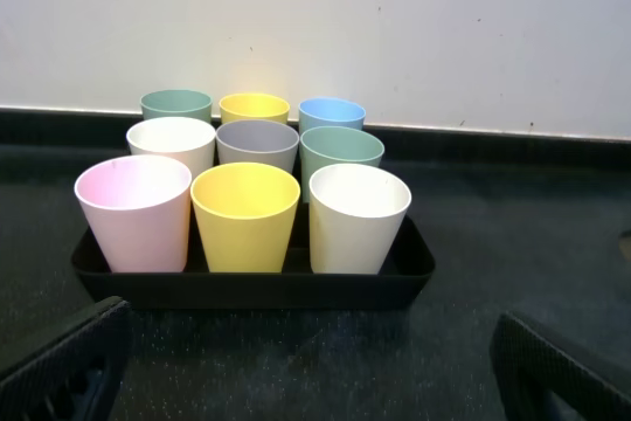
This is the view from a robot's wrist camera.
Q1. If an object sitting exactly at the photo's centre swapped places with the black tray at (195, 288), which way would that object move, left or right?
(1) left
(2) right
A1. 1

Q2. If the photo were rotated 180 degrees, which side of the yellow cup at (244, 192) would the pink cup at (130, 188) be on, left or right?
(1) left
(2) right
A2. 2

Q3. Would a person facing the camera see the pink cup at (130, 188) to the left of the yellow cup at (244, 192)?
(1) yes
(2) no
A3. 2

